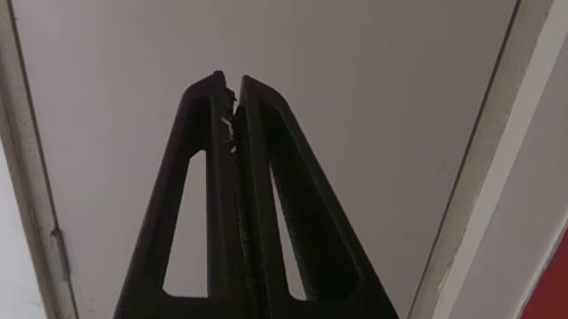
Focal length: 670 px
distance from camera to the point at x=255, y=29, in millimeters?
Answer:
Roughly 674 mm
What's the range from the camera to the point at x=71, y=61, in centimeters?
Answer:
Roughly 68.9 cm
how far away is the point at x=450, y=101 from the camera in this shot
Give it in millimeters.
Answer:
Roughly 756 mm
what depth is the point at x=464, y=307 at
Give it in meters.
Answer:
Roughly 0.961 m
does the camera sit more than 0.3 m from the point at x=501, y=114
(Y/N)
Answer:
Y
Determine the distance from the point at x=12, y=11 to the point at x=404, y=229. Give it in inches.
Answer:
Roughly 21.7 in
